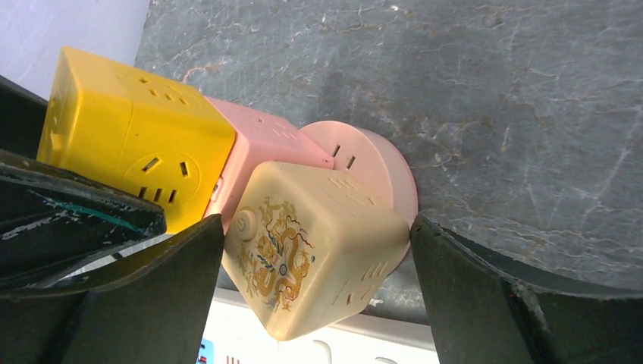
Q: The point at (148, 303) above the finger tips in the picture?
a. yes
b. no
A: b.
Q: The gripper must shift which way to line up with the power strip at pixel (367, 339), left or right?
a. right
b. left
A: a.
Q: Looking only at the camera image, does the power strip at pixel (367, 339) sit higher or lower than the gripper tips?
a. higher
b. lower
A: b.
